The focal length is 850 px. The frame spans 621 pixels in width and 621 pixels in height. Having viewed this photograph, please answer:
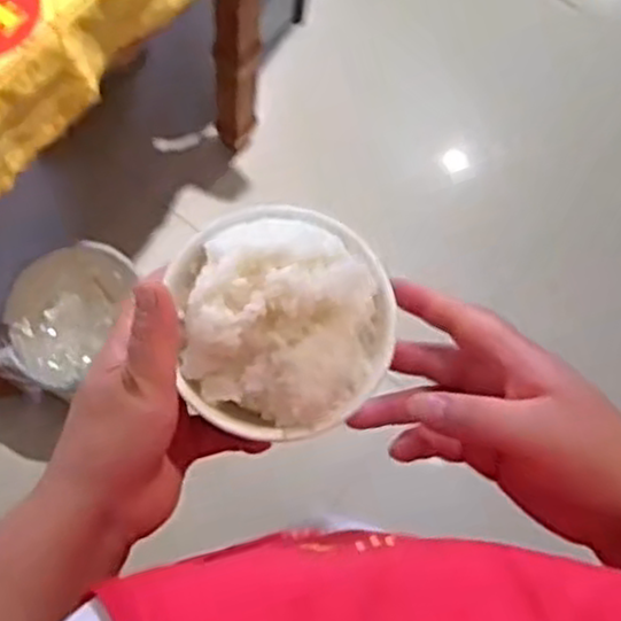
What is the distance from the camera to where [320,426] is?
38.9 centimetres

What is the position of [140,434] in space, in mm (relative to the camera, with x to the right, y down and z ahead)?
(-77, 56, 373)

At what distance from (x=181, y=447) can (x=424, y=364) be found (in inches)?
5.12

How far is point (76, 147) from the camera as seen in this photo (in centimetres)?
142.5

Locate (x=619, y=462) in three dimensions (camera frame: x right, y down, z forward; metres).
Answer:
(0.130, 0.066, 0.395)

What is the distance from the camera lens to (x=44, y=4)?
751 mm

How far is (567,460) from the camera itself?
40.0 centimetres

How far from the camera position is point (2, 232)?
1.36m

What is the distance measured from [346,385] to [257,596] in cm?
13.3

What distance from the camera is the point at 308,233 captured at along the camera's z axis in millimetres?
381

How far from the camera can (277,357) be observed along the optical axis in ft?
1.24

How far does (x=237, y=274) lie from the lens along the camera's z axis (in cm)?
37.1

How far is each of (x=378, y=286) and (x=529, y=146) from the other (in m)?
1.43

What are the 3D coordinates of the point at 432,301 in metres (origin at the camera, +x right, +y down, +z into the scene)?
(0.057, -0.004, 0.434)

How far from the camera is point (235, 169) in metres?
1.49
